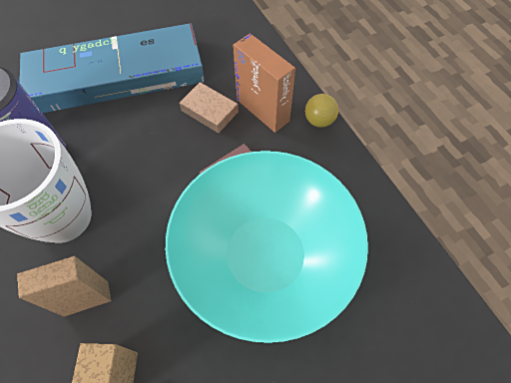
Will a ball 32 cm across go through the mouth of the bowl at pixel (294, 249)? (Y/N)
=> N
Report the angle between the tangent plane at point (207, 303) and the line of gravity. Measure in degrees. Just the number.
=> 42
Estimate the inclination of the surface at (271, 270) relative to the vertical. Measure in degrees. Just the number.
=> 90
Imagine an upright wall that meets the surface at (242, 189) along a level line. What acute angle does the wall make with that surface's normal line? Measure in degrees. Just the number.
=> 42
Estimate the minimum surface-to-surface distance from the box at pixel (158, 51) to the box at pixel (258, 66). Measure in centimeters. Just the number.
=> 5
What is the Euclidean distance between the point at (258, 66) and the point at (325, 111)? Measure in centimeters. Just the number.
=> 10
